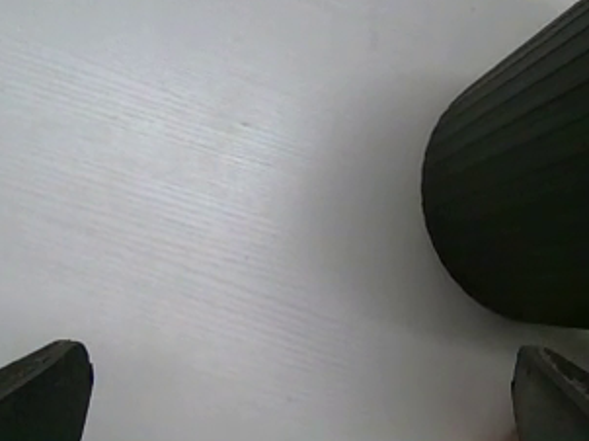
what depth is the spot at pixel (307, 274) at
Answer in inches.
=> about 19.4 in
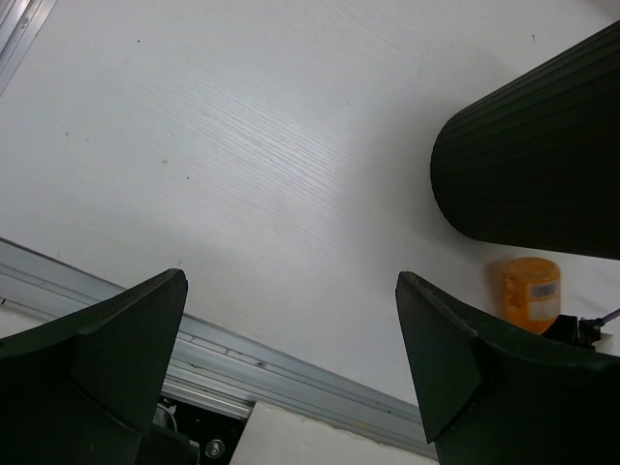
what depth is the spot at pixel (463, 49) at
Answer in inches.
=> about 19.3 in
